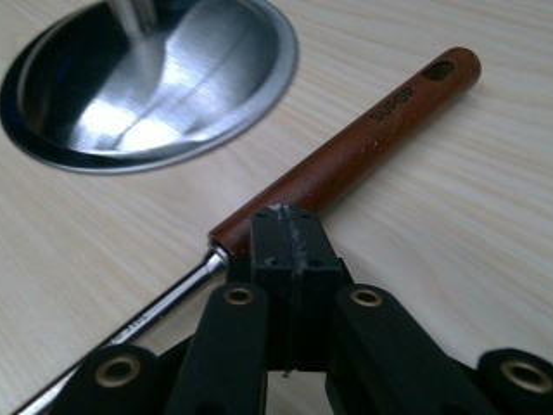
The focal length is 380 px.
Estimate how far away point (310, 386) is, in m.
0.096
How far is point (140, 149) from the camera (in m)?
0.151
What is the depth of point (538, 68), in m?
0.157
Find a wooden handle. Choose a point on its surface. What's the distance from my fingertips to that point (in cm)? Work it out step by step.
Where the fingertips would meet: pixel (272, 236), depth: about 11.2 cm
Wooden handle: pixel (320, 178), depth: about 10.5 cm
Ahead = object depth - fingertip depth = 10.5 - 11.2 = -0.7 cm
Right of the fingertips: about 1.3 cm
Down from the fingertips: about -1.7 cm
Total distance = sqrt(ahead^2 + right^2 + down^2) = sqrt((-0.7)^2 + 1.3^2 + (-1.7)^2) = 2.3 cm
